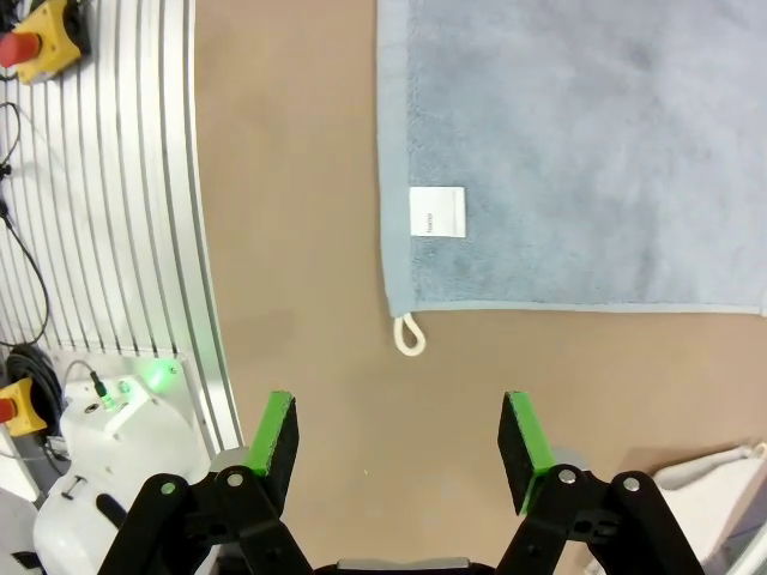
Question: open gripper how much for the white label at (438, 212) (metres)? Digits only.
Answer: 0.034

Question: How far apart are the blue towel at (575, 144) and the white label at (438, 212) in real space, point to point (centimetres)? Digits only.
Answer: 9.9

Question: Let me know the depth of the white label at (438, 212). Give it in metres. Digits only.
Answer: 0.264

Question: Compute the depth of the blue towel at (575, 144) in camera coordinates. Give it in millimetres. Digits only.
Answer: 242

